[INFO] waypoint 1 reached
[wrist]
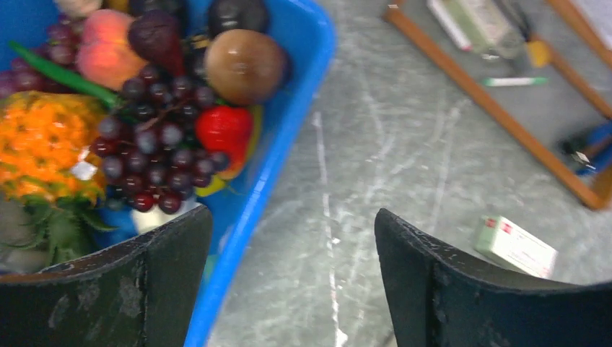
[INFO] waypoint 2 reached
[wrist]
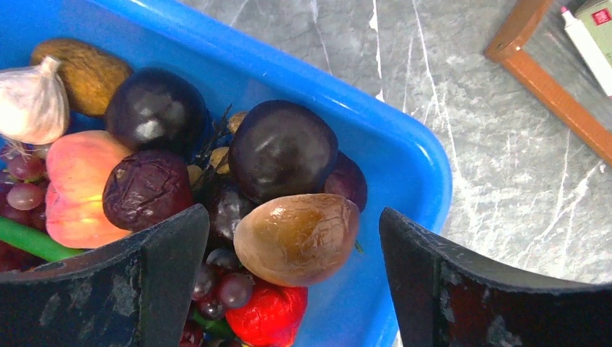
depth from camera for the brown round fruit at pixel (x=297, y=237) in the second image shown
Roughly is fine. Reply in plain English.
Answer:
Somewhere near 161 mm.
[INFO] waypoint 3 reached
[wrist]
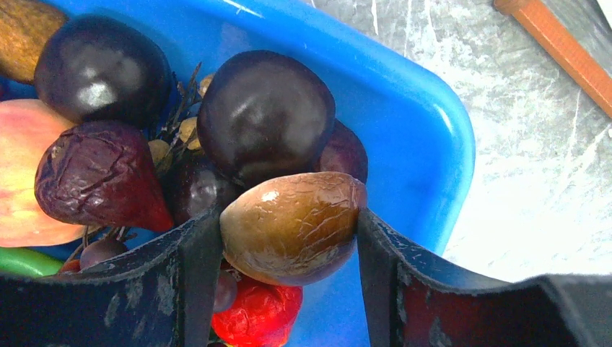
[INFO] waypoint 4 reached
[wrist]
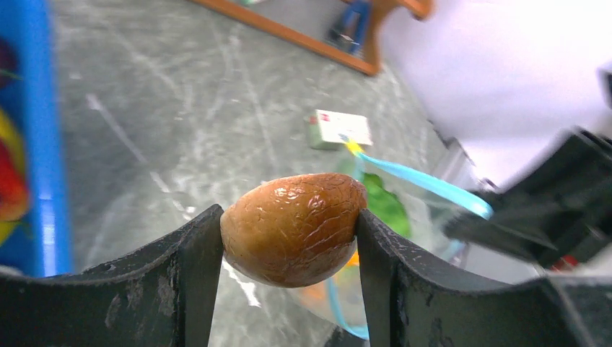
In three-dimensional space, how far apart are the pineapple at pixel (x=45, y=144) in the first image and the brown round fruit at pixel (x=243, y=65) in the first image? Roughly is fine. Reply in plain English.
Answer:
Best guess: 177 mm.
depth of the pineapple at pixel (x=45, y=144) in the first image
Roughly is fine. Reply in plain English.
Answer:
Roughly 250 mm.
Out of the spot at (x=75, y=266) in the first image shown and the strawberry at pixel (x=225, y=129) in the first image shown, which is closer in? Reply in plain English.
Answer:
Pretty sure it's the spot at (x=75, y=266) in the first image shown.
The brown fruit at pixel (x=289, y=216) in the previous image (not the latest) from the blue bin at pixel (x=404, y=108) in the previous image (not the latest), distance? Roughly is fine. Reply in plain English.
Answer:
Roughly 74 mm.
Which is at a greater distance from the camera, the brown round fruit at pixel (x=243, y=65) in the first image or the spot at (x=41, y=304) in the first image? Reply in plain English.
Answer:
The brown round fruit at pixel (x=243, y=65) in the first image is farther.
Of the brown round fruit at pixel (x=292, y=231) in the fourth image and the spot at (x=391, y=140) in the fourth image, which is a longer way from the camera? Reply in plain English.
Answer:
The spot at (x=391, y=140) in the fourth image is the more distant one.
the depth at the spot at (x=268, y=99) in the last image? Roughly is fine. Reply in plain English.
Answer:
The depth is 502 mm.
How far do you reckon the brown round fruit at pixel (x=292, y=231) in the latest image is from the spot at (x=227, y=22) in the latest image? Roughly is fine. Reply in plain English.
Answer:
Just about 480 mm.
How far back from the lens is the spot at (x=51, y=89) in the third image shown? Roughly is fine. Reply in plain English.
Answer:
Estimated at 147 mm.
